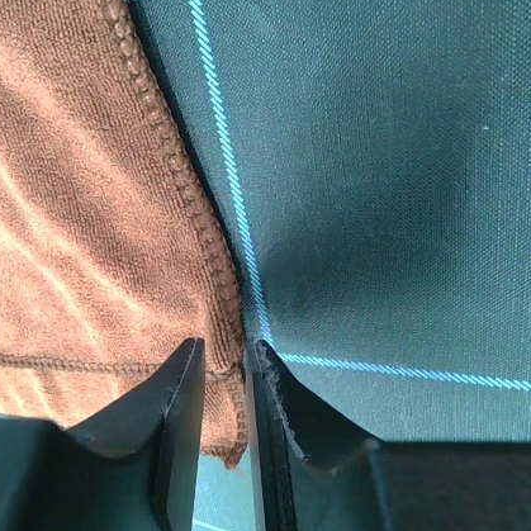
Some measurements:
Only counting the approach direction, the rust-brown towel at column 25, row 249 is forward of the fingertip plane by 5.3 cm.
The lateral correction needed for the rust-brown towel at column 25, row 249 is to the left.
